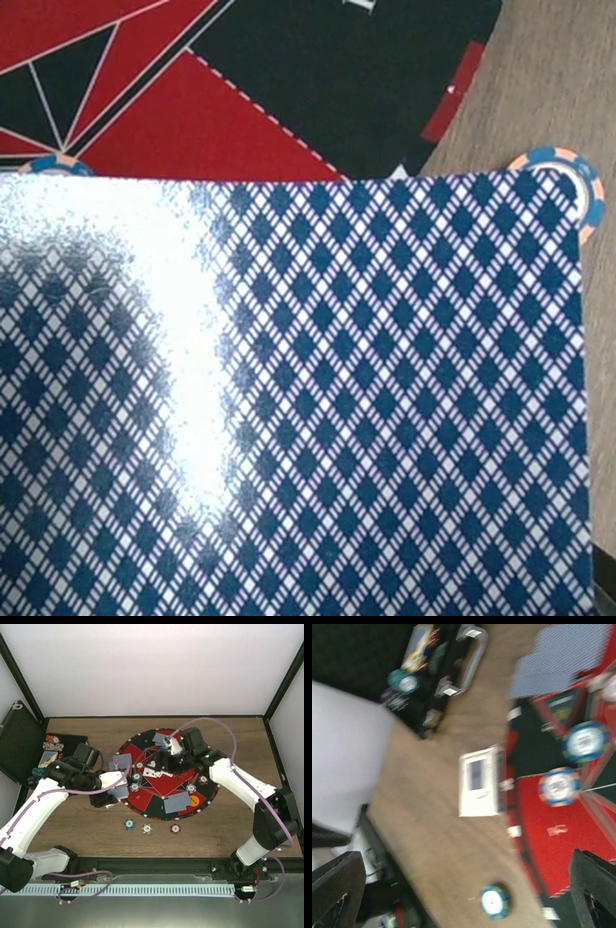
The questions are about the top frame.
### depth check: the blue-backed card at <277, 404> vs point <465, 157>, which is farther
point <465, 157>

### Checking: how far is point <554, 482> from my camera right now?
6.9 cm

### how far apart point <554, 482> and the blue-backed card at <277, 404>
2.8 cm

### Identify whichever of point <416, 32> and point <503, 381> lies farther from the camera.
point <416, 32>

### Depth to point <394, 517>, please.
6.8 cm

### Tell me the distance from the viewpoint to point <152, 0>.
28.9 cm

